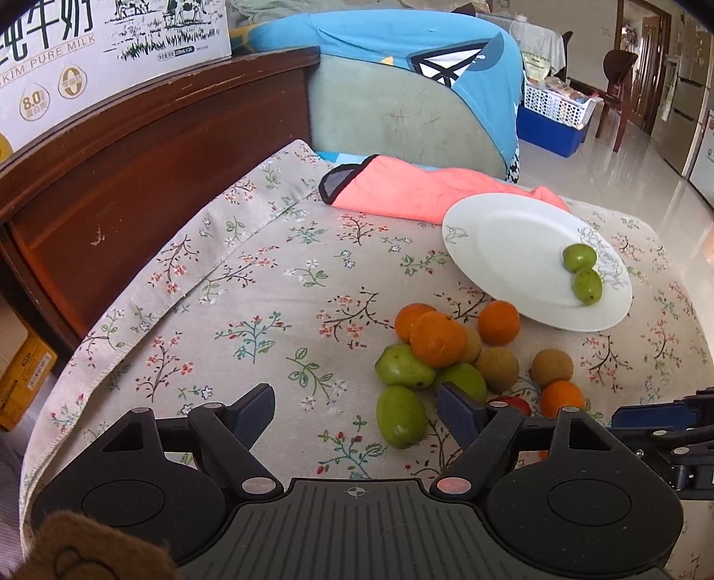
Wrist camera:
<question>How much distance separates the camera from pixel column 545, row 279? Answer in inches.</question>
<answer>About 10.5 in.</answer>
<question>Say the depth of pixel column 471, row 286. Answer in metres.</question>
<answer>About 0.265 m.</answer>
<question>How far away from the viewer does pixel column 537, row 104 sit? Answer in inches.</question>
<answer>About 51.9 in.</answer>
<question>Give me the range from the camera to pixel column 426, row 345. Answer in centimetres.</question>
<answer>About 18.1 cm.</answer>
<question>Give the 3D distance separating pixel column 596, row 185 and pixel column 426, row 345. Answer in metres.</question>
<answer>About 1.620 m.</answer>
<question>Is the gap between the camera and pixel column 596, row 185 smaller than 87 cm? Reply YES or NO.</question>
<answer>NO.</answer>
